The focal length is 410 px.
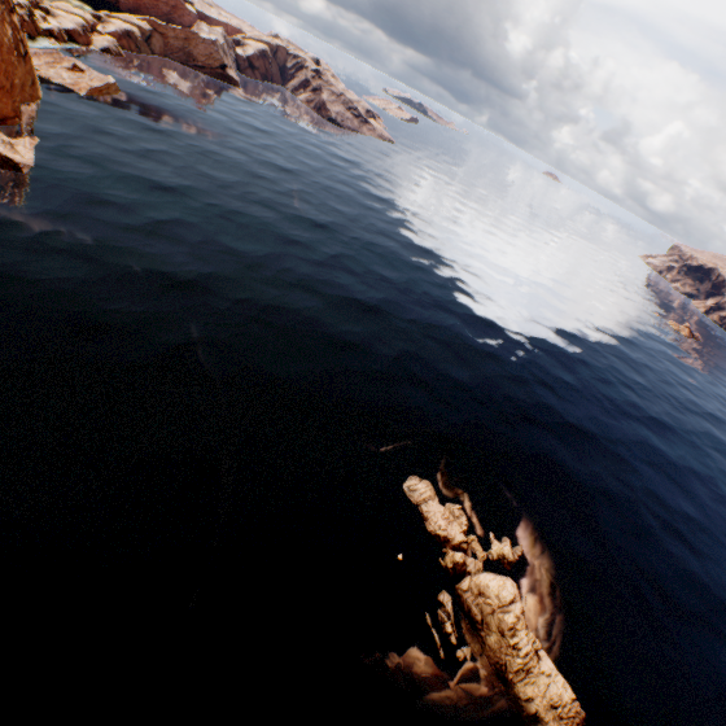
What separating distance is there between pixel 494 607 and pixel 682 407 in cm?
5971

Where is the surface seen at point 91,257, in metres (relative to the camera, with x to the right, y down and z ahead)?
(-22.65, -8.81, 36.26)

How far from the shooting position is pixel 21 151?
4391 cm

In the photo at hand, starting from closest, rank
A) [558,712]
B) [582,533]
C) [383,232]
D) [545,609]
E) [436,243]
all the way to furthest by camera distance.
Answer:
[558,712], [545,609], [582,533], [383,232], [436,243]

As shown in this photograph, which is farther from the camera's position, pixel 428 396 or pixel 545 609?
pixel 428 396

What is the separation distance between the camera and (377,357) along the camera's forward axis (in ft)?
136

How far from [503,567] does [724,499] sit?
125 feet

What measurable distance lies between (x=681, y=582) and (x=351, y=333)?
36.5 metres

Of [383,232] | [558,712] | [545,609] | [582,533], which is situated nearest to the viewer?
[558,712]

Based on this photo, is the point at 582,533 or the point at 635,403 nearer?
the point at 582,533

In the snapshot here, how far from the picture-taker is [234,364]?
3289 centimetres

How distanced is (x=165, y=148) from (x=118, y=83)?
83.6ft

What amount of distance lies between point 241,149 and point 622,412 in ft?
238

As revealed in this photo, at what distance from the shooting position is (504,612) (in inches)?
895

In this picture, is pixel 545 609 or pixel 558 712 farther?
pixel 545 609

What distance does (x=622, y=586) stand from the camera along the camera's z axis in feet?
99.7

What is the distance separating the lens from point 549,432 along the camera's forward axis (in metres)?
43.0

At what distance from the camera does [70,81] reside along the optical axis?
209 feet

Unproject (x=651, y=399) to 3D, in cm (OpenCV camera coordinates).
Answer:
(4394, 560, 6086)

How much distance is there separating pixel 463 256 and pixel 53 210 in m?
60.9

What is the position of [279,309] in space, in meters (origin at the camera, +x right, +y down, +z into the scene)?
(-8.05, -5.21, 41.07)

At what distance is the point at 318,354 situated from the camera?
1495 inches

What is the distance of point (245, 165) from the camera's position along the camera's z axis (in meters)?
68.0
